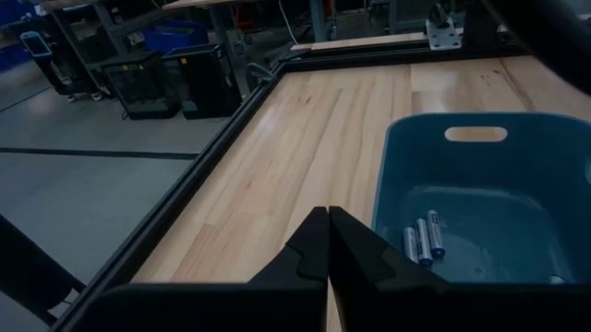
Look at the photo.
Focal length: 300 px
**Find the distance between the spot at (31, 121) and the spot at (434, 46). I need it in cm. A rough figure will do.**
~414 cm

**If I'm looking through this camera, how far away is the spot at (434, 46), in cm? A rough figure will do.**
~54 cm

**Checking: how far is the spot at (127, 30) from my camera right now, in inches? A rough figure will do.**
~121 in

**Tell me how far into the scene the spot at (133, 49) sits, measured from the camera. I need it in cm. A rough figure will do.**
~321 cm

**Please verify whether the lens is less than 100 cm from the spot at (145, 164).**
no

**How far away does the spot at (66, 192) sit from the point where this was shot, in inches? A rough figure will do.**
~78 in

